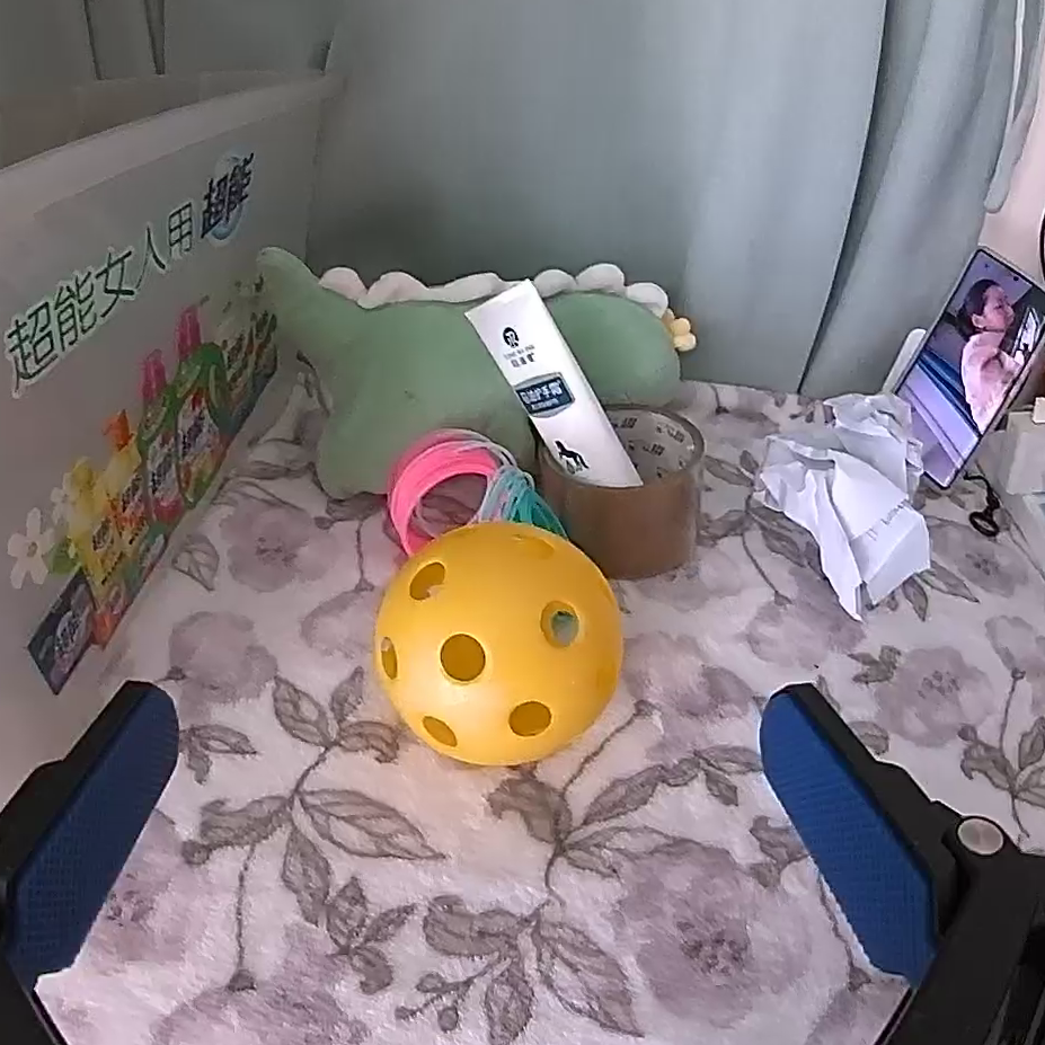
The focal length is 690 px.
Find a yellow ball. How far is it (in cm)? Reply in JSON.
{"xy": [496, 629], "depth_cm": 22.0}
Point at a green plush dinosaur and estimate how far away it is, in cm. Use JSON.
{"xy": [401, 370], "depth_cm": 37.2}
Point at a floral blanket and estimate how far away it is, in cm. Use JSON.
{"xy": [357, 955], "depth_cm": 19.7}
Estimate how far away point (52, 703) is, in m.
0.238
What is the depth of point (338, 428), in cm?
39.0
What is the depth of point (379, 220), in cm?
43.9
